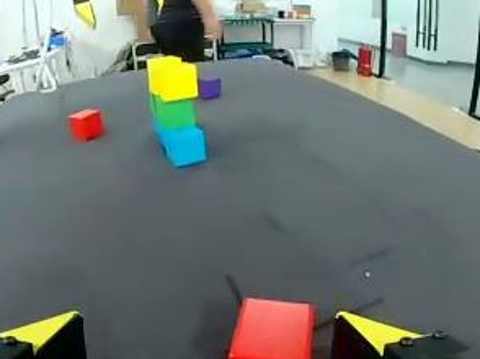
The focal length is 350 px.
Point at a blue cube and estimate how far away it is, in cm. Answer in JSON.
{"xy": [183, 144], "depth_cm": 31.2}
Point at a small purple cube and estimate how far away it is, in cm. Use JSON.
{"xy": [208, 90], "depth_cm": 51.7}
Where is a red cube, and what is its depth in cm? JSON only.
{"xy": [270, 354], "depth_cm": 11.4}
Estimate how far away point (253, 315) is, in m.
0.129
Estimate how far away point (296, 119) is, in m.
0.422
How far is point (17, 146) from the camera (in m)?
0.410
